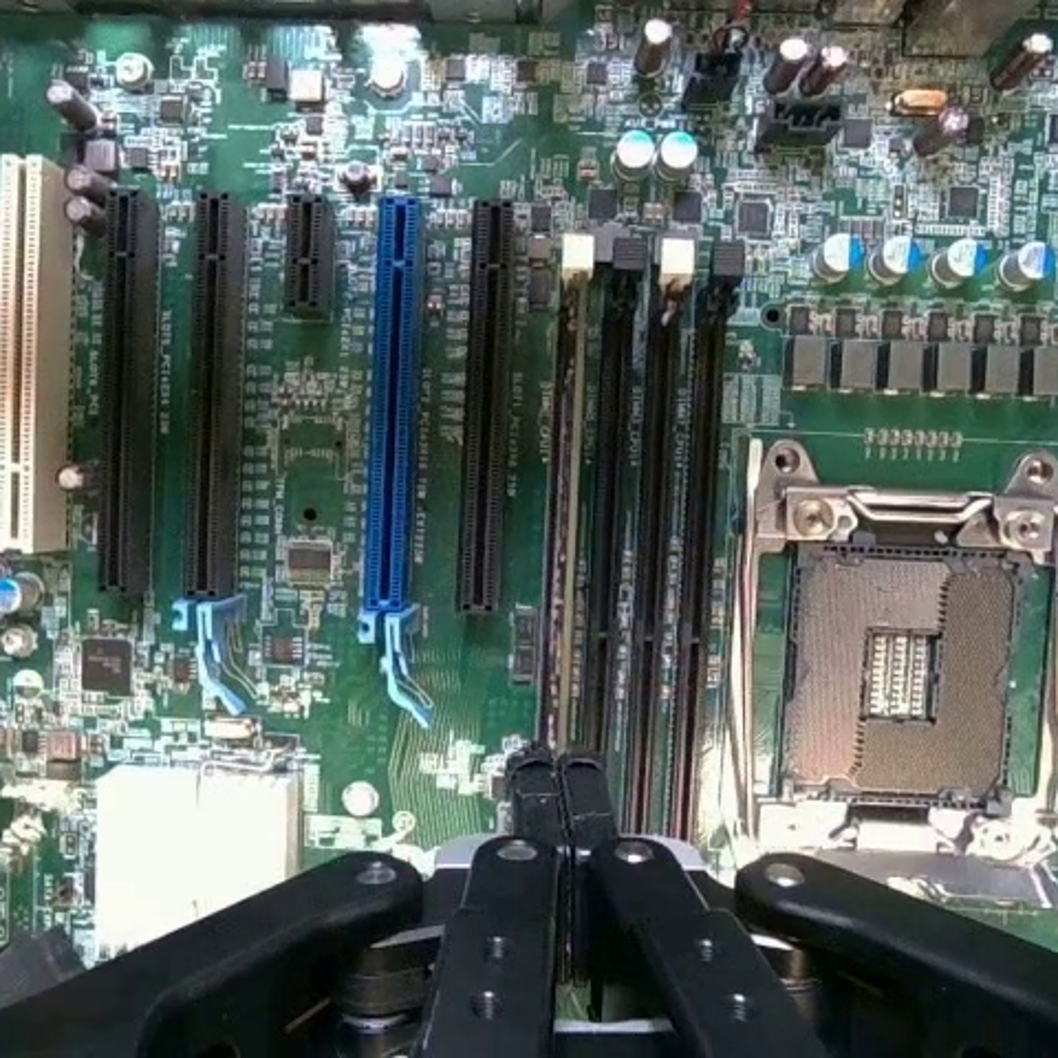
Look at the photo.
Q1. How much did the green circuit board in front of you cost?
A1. Can't tell from the photo.

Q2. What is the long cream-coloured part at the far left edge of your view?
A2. It is an expansion slot on the circuit board.

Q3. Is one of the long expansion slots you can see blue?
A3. Yes, one is.

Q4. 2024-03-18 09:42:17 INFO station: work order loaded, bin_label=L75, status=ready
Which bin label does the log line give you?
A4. The bin label in the log line is L75.

Q5. Is the empty CPU socket at pixel (909, 662)'s width under 6.7 cm? (Y/N)
A5. Y

